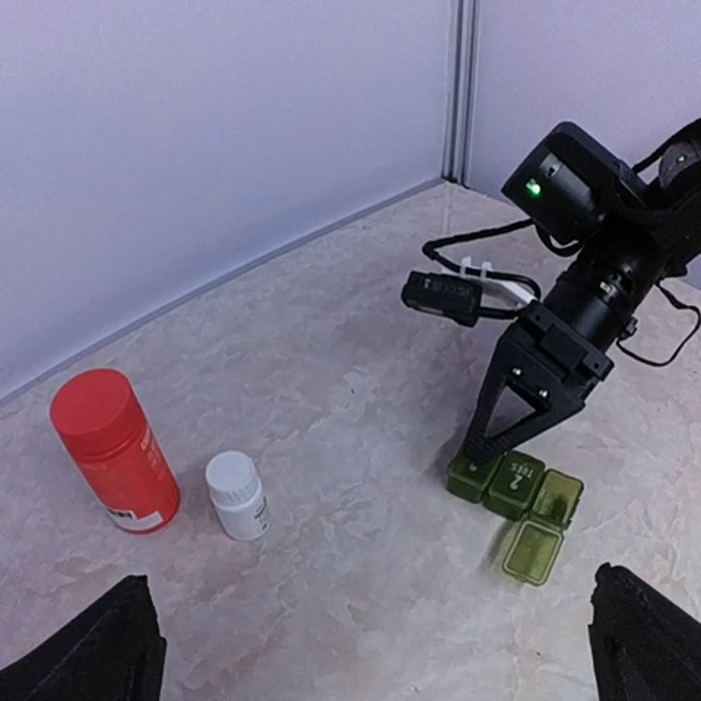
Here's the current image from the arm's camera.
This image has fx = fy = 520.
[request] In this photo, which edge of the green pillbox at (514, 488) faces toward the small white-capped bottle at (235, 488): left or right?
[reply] Left
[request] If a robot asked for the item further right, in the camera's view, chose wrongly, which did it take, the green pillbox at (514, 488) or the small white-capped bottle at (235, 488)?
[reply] The small white-capped bottle
